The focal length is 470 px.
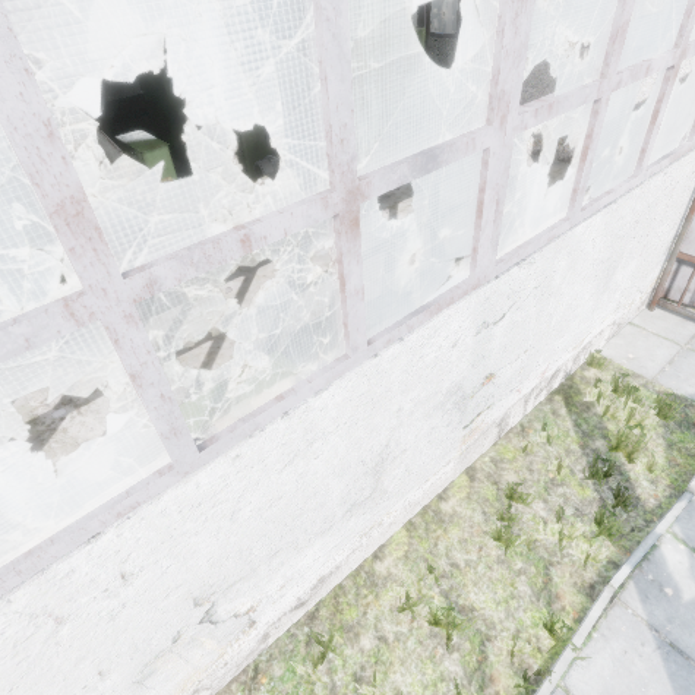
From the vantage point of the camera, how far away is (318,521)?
3.95 meters

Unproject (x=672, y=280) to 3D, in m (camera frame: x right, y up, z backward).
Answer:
(5.09, 1.09, -7.49)

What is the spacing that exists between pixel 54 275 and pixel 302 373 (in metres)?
5.89

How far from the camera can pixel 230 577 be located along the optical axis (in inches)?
137

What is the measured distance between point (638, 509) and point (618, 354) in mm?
2516

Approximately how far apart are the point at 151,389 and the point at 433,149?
207cm

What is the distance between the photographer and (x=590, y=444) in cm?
590

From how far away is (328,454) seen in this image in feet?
11.6

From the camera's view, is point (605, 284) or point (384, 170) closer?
point (384, 170)

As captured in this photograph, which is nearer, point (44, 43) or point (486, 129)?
point (486, 129)

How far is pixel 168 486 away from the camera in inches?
105

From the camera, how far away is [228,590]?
11.7ft

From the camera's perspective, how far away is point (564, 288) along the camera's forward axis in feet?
16.5

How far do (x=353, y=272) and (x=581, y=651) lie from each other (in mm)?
4006

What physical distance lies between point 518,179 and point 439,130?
2.49m

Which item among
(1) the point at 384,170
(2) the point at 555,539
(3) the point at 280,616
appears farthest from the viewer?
(2) the point at 555,539

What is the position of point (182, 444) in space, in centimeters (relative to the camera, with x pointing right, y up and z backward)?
(-91, -52, -257)

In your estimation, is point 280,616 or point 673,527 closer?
point 280,616

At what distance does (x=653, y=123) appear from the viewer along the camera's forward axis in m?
4.64

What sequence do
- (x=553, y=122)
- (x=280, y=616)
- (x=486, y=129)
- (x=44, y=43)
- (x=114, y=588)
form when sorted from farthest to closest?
1. (x=553, y=122)
2. (x=44, y=43)
3. (x=280, y=616)
4. (x=486, y=129)
5. (x=114, y=588)

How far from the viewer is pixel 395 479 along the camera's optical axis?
4560 mm

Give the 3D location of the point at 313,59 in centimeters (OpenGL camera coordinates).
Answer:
(-16, 132, -205)

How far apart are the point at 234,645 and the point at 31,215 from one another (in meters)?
6.74
